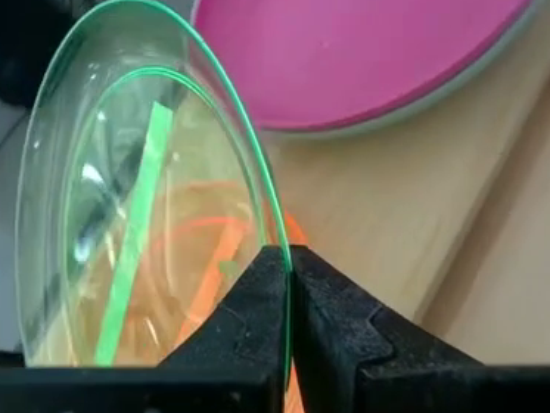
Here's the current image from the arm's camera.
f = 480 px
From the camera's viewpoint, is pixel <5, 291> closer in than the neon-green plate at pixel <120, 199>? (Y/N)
N
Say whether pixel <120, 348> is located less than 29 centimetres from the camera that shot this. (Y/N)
Y
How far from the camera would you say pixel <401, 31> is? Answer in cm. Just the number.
22.4
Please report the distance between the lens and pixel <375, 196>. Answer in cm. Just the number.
22.3
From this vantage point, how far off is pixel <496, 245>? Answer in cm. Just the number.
23.4
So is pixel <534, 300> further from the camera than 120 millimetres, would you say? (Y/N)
Y
